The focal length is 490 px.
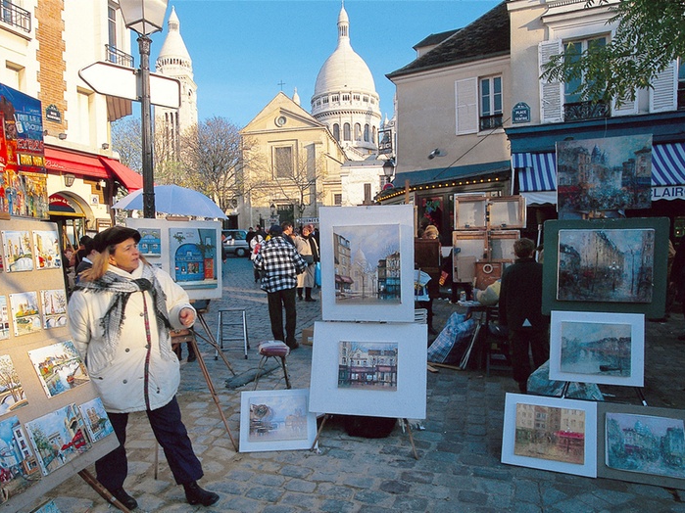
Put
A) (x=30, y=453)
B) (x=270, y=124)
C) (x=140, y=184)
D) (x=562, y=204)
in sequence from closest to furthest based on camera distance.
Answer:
(x=30, y=453) < (x=562, y=204) < (x=140, y=184) < (x=270, y=124)

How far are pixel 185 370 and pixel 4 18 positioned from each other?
11213mm

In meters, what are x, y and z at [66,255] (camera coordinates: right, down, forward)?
(-5.61, -0.03, 9.61)

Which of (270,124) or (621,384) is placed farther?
(270,124)

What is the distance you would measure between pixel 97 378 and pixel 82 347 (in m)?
0.21

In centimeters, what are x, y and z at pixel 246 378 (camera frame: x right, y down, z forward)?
(-113, 143, 566)

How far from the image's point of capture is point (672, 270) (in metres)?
7.97

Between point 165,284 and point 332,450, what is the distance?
1899 millimetres

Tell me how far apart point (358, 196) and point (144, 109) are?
5079 centimetres

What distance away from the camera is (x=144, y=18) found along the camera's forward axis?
182 inches

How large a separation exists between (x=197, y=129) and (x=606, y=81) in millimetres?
34280

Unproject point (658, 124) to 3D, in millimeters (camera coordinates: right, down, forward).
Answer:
(7292, -3056, 11740)

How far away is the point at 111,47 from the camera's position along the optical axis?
14913 mm

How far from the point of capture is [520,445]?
3.63m

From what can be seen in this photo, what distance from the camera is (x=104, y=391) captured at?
2793 millimetres

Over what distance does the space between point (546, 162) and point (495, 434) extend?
31.8ft

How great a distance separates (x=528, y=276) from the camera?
4.78 m

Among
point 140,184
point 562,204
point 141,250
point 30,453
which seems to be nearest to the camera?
point 30,453

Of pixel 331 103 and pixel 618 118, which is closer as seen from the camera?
pixel 618 118

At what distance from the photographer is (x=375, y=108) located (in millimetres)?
80176

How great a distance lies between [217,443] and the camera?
13.0 feet

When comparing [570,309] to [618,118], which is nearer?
[570,309]

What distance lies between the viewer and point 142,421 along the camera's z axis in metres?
4.49
